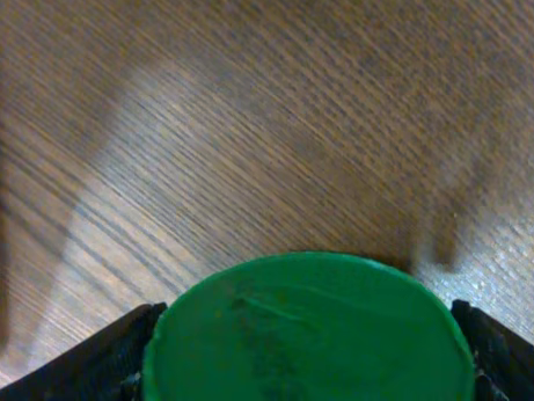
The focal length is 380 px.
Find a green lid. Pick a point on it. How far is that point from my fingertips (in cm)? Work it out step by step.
Where the fingertips would meet: pixel (301, 329), depth ≈ 9.5 cm
Green lid: pixel (304, 326), depth ≈ 8.2 cm
Ahead = object depth - fingertip depth = 8.2 - 9.5 = -1.3 cm
Right of the fingertips ≈ 0.1 cm
Down from the fingertips ≈ -0.5 cm
Total distance = √(ahead² + right² + down²) = √((-1.3)² + 0.1² + (-0.5)²) = 1.4 cm
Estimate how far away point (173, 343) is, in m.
0.079
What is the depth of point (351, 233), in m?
0.109
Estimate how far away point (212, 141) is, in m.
0.106
